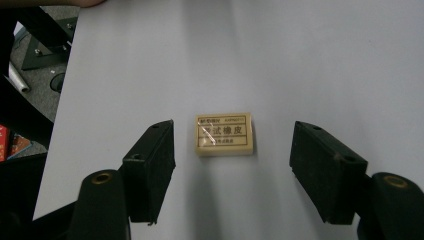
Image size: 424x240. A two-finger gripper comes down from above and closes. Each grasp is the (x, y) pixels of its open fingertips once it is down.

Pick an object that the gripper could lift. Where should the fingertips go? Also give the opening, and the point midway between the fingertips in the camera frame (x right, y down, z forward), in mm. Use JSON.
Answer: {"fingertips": [[222, 104], [225, 174]], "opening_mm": 45, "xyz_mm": [7, 11, 132]}

